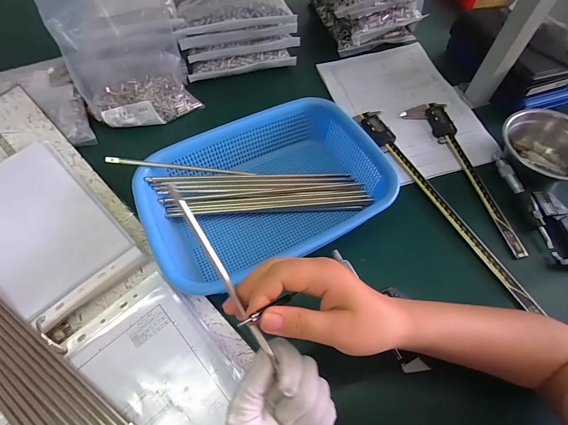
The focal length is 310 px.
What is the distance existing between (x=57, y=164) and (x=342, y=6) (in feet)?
1.629

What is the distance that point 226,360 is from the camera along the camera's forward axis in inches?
12.36

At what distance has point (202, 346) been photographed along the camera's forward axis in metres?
0.323

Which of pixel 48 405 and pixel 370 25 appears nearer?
pixel 48 405

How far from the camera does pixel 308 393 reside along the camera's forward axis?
0.233 metres

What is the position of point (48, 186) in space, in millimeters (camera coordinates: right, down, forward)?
(-309, -33, 425)

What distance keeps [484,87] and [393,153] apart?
17.8 centimetres

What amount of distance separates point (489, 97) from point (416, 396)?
0.458 meters

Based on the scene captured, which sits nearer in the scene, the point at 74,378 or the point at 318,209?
the point at 74,378

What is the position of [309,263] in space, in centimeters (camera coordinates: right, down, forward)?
(1.8, 3.7, 22.1)

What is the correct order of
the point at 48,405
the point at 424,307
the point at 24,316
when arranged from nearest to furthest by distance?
the point at 424,307 → the point at 48,405 → the point at 24,316

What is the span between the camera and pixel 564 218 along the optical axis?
385 millimetres

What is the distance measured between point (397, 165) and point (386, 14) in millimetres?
300

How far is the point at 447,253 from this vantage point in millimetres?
392

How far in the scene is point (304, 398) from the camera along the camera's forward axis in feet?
0.754

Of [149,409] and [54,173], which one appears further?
[54,173]

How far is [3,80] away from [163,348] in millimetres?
513

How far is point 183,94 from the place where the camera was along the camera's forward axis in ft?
1.728

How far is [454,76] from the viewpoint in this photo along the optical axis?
0.544 m

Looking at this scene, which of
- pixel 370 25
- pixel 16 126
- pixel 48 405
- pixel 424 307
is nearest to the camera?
pixel 424 307

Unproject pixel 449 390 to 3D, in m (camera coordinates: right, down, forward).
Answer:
(0.189, 0.203, 0.346)

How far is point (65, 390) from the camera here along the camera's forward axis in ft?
1.000
